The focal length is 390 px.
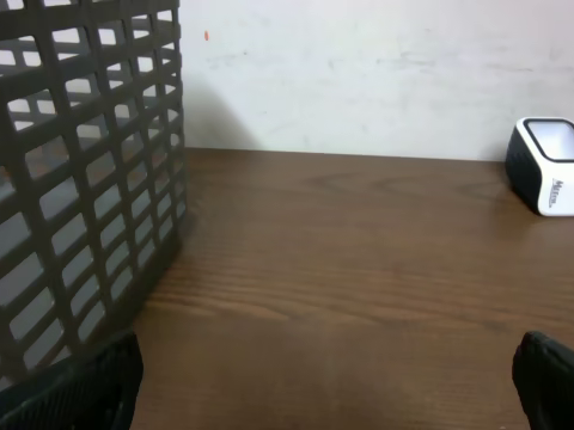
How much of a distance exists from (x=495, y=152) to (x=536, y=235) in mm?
212

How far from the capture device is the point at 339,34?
52.9 centimetres

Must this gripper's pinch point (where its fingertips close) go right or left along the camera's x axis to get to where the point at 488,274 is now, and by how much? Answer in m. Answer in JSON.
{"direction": "right", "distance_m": 0.189}

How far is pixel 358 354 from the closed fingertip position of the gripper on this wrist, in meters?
0.217

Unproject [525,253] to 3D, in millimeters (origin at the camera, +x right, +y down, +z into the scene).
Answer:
(253, 41, 387)

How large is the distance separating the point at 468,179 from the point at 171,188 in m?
0.406

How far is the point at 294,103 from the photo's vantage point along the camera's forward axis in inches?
23.20

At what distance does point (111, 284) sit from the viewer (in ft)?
0.912

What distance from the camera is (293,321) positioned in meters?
0.324

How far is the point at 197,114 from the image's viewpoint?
622 mm

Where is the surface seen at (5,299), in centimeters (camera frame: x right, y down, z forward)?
(-13.2, 4.0, 19.6)

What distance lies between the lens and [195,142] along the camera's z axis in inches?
25.51

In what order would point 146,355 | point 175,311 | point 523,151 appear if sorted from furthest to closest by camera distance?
point 523,151 → point 175,311 → point 146,355

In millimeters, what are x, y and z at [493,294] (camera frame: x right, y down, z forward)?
(190, 73, 340)

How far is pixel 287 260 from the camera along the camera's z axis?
15.46 inches

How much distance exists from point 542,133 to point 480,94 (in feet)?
0.370

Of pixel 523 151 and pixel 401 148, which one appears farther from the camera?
pixel 401 148

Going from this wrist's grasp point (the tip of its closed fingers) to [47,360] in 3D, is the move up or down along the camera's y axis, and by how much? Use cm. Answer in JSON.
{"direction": "down", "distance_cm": 4.4}

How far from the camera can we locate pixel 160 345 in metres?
0.310

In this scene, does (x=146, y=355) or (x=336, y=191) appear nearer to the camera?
(x=146, y=355)

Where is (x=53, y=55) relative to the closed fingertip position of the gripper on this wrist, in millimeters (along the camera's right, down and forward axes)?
(-118, -109, 98)

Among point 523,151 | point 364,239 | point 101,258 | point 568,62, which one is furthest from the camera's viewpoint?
point 568,62

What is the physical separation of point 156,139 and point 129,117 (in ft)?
0.129

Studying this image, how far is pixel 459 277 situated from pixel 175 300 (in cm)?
26.5

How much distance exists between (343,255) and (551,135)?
319 millimetres

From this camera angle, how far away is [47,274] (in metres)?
0.210

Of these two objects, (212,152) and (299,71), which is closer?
(299,71)
